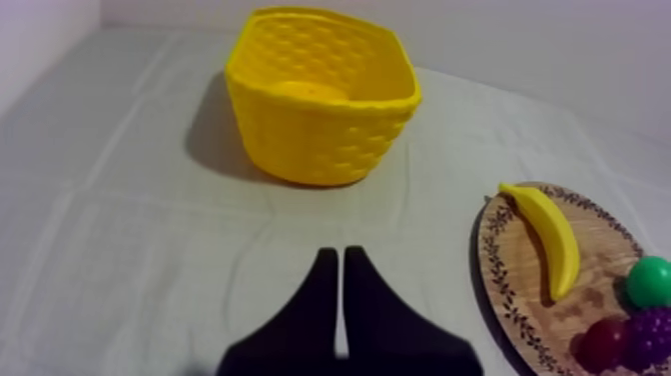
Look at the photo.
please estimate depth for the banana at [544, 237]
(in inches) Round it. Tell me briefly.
The banana at [544, 237] sits about 16 inches away.
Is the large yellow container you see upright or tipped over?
The yellow container is standing upright.
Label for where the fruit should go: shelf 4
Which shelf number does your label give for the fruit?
Shelf 4
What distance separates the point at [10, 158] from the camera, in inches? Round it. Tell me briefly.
The camera is 14 inches from the point at [10, 158].
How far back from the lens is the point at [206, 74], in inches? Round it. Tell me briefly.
21 inches from the camera.
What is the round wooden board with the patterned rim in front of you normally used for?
Serving or holding food
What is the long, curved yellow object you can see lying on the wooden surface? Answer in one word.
Banana
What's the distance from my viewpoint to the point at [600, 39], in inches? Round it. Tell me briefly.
Approximately 24 inches.
